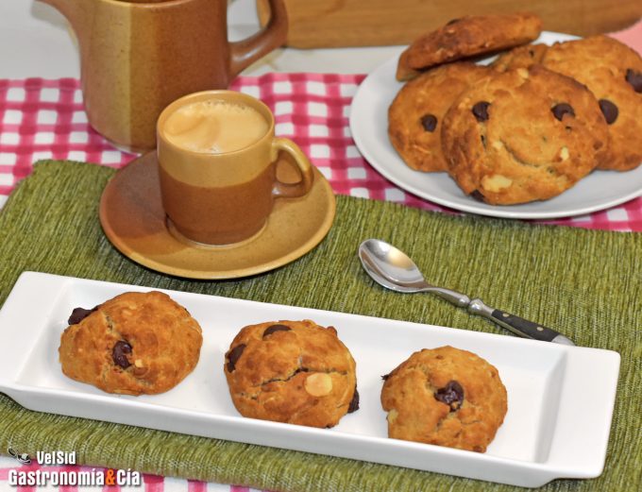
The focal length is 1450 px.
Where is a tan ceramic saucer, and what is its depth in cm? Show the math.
Pixel: (228, 262)
Opposite edges: (100, 220), (325, 235)
Apparent span = √((325 - 100)² + (235 - 220)²) = 225 px
True span ≈ 12.2 cm
Depth = focal length × true span / apparent span = 1450 × 12.2 / 225 = 78.6 cm
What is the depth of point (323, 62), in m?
1.000
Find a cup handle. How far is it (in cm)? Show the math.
Pixel: (301, 166)
Opposite edges: (288, 139), (297, 195)
Apparent span = √((297 - 288)² + (195 - 139)²) = 57 px
True span ≈ 3.1 cm
Depth = focal length × true span / apparent span = 1450 × 3.1 / 57 = 78.9 cm
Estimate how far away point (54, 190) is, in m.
0.836
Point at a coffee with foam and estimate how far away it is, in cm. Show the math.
Pixel: (214, 127)
Opposite edges: (163, 127), (267, 125)
Apparent span = √((267 - 163)² + (127 - 125)²) = 104 px
True span ≈ 5.6 cm
Depth = focal length × true span / apparent span = 1450 × 5.6 / 104 = 78.1 cm
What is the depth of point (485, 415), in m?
0.670
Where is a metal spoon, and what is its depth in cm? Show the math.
Pixel: (413, 282)
Opposite edges: (359, 252), (572, 343)
Apparent span = √((572 - 359)² + (343 - 252)²) = 232 px
True span ≈ 12.4 cm
Depth = focal length × true span / apparent span = 1450 × 12.4 / 232 = 77.5 cm
